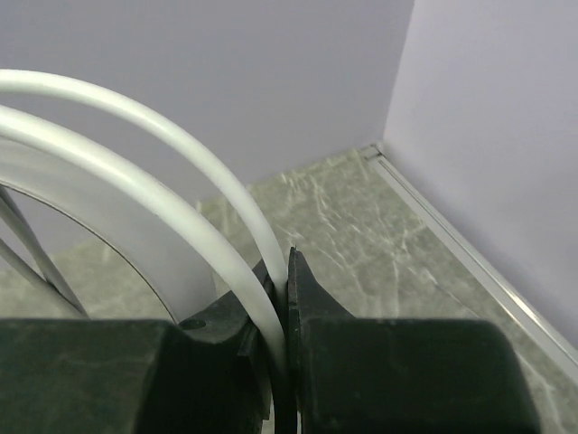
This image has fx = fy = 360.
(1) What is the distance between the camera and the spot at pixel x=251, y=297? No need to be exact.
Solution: 8 centimeters
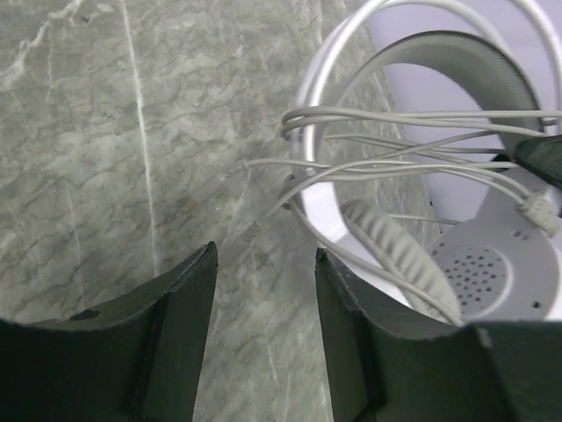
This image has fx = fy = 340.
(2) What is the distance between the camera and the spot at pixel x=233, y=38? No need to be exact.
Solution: 28 centimeters
